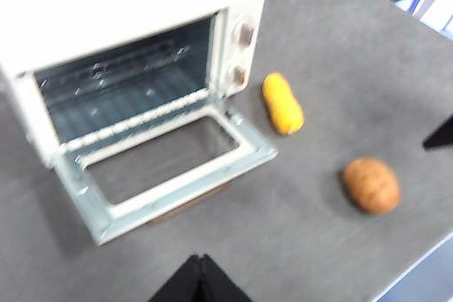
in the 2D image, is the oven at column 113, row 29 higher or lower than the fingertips higher
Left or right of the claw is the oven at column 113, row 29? left
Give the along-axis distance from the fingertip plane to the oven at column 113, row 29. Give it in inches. 16.2 in
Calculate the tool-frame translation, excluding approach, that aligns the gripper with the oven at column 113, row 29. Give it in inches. left: 4.1 in, up: 3.1 in
